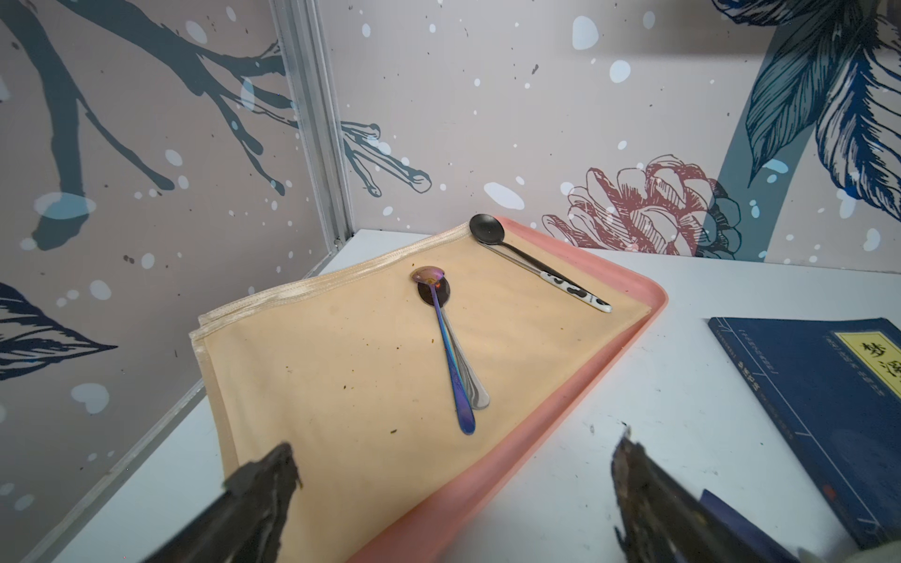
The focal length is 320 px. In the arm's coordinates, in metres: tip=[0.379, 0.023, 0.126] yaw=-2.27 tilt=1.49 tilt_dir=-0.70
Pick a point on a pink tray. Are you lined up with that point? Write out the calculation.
Pink tray: pixel (604, 273)
Going straight down, the gripper lands: below the image
Offset right in the image ≈ 0.183 m
Offset up in the image ≈ 0.264 m
Image right, in the arm's axes = (cos(yaw), sin(yaw)) = (cos(-2.27), sin(-2.27)) = (-0.644, -0.765)
Image up, in the arm's axes = (-sin(yaw), cos(yaw)) = (0.765, -0.644)
Move = offset right × image right + offset up × image up = 0.183 × (-0.644, -0.765) + 0.264 × (0.765, -0.644) = (0.084, -0.310) m
Target = tip + move = (0.379, 0.023) + (0.084, -0.310) = (0.463, -0.287) m
Length of the move = √(0.084² + (-0.310)²) = 0.321 m
Lined up (within 0.02 m)? 0.321 ≥ 0.02, so no
